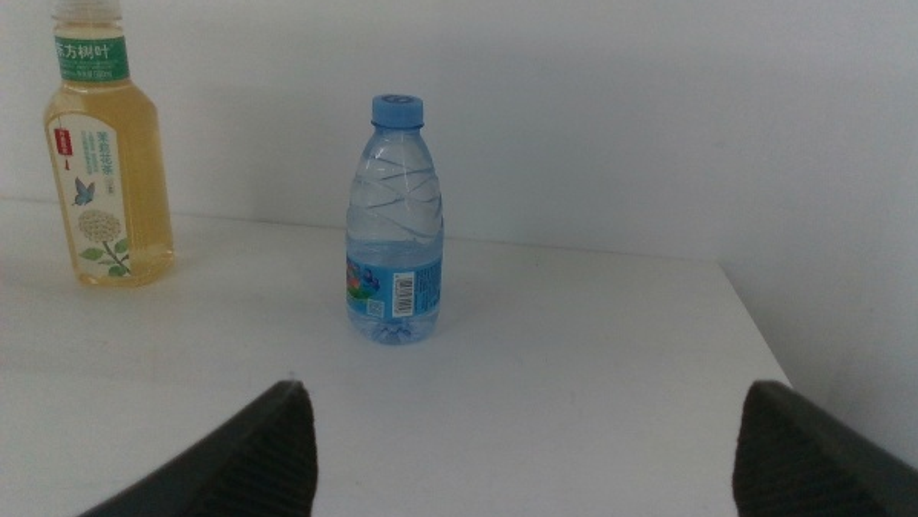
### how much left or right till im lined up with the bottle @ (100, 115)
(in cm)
left 26.6

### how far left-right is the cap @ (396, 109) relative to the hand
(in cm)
left 6.5

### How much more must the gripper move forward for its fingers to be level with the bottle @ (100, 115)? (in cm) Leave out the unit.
36.0

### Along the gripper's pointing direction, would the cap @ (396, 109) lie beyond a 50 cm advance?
No

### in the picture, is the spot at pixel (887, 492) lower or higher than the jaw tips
Lower

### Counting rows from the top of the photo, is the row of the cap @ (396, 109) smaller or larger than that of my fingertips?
Smaller

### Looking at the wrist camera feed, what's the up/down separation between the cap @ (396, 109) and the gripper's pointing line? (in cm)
up 0.3

